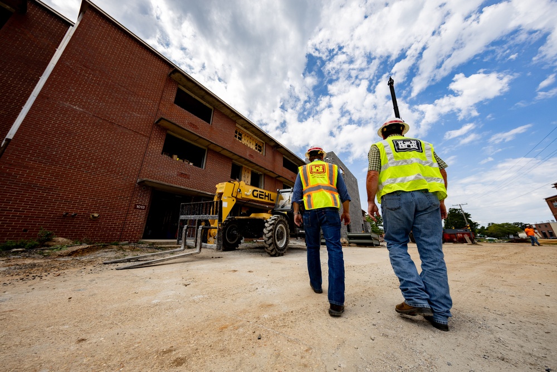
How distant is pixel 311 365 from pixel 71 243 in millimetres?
7305

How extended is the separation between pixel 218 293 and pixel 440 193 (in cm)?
259

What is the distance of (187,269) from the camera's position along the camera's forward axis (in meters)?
3.39

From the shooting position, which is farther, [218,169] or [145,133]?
[218,169]

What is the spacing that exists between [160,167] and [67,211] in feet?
10.5

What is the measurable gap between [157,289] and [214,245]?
9.53ft

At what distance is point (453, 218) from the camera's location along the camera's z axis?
154ft

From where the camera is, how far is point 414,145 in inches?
74.9

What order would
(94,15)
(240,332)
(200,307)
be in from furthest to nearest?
(94,15) → (200,307) → (240,332)

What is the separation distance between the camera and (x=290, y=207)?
654cm

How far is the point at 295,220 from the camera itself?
242 cm

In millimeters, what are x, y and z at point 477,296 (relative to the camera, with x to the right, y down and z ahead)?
(2138, 1194, 2010)

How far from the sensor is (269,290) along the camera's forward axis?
89.1 inches

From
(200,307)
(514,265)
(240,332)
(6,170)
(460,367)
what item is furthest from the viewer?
(6,170)

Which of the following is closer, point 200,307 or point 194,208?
point 200,307

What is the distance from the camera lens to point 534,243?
12469 millimetres

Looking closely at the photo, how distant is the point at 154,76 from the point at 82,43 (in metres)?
2.28

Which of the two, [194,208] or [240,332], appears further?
[194,208]

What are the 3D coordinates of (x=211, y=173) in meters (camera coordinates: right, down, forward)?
(-3.67, -0.67, 10.22)

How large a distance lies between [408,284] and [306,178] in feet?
4.66

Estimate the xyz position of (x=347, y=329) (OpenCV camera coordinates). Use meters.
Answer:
(0.52, 1.08, 1.41)

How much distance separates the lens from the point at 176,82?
9.49 m

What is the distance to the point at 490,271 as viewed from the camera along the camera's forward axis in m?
3.28
